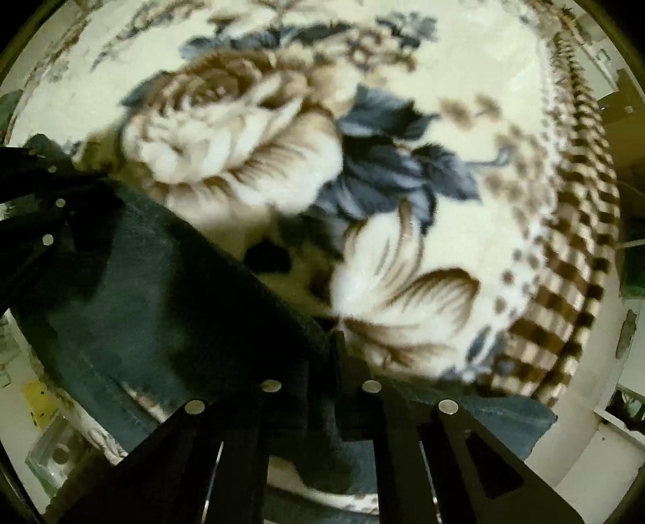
Input: Do you think the spot at column 392, row 414 or the spot at column 204, row 352 is closer to the camera?
Output: The spot at column 392, row 414
Input: Distance of the pants near column 161, row 298 from the lens in m? No need to be exact.
Output: About 0.10 metres
Input: Kindly provide the distance between the spot at column 392, row 414 and the pants near column 161, row 298. Use m. No need to be exact.
Output: About 0.11 metres
Input: What is the distance between the spot at column 204, row 352 and the spot at column 235, row 384, measured point to point in m? No need to be exact.
Output: About 0.02 metres
Input: Range to the spot at column 235, row 384 in m? No need to be exact.
Output: About 0.10 metres
Input: How far off is the spot at column 166, row 321 from whoever took this picture in m? No need to be exact.
Output: About 0.10 metres
Input: distance from camera to the spot at column 204, row 379 in m? No need to be exact.
Output: About 0.10 metres
Input: What distance separates the spot at column 113, row 333 from the camera in m? No need to be exact.
Output: About 0.11 metres
